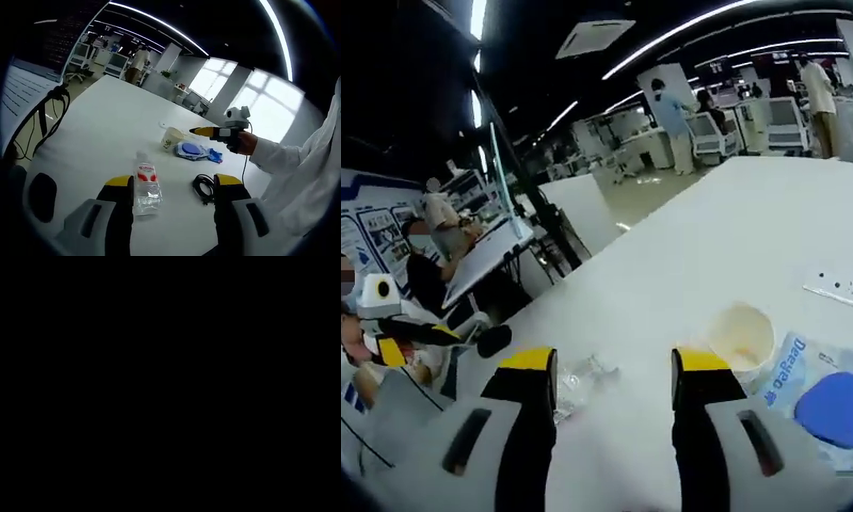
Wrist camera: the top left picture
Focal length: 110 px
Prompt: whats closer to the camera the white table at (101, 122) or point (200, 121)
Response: the white table at (101, 122)

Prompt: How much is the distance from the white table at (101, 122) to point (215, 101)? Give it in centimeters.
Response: 342.0 cm

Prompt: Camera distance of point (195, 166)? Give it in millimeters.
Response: 453 mm

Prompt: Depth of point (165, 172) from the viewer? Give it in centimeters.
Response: 33.8 cm

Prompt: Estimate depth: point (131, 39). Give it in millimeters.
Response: 2286 mm

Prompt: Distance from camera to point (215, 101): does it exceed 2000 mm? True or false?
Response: true

